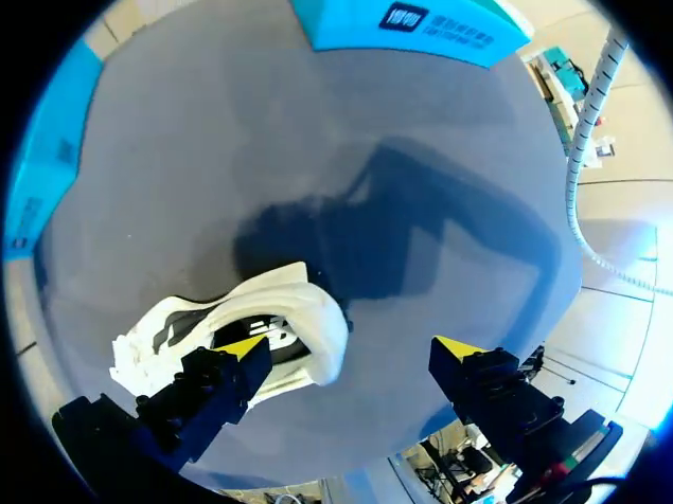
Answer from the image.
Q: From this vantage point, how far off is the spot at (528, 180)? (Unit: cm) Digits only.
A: 28.8
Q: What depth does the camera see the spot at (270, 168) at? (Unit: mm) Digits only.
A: 210
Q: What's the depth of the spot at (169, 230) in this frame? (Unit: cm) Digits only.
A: 19.3
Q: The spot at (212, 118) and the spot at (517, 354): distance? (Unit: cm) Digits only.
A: 64.9
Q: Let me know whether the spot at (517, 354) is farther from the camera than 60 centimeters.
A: No
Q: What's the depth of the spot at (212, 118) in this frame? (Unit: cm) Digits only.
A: 19.1
